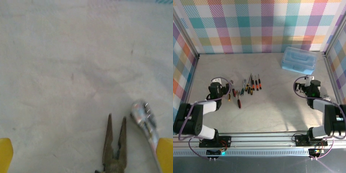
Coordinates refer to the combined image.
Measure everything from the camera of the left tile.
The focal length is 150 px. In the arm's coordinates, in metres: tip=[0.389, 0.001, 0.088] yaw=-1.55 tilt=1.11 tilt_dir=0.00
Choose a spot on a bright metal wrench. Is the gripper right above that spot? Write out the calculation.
Bright metal wrench: pixel (144, 120)
Going straight down, the gripper lands at: (81, 168)
Offset right in the picture: about 0.069 m
Offset up in the picture: about 0.044 m
Picture right, in the arm's axes = (cos(yaw), sin(yaw)) = (cos(-1.55), sin(-1.55)) = (0.021, -1.000)
Picture up, in the arm's axes = (-sin(yaw), cos(yaw)) = (1.000, 0.021)
Move = offset right * picture right + offset up * picture up = 0.069 * (0.021, -1.000) + 0.044 * (1.000, 0.021) = (0.045, -0.068) m
Goal = tip + move = (0.389, 0.001) + (0.045, -0.068) = (0.434, -0.067) m
Length of the move = sqrt(0.045^2 + (-0.068)^2) = 0.082 m
Lined up (within 0.02 m)? 0.082 >= 0.02, so no
